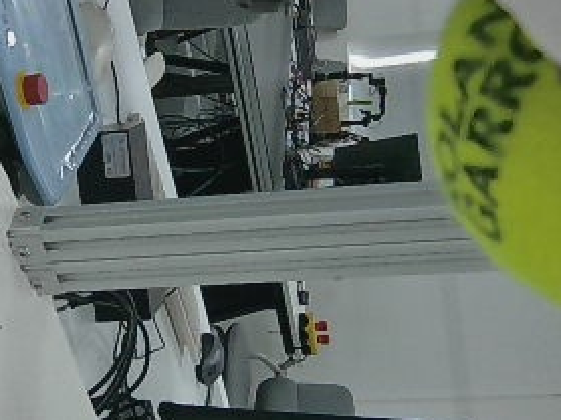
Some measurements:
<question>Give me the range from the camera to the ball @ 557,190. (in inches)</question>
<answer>7.6 inches</answer>
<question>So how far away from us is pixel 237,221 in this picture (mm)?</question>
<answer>698 millimetres</answer>
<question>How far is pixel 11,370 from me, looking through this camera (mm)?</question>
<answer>695 millimetres</answer>
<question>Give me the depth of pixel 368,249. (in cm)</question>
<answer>68.4 centimetres</answer>
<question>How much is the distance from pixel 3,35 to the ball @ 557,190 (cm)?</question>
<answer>75.3 centimetres</answer>
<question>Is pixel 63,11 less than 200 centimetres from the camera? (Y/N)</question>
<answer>Y</answer>
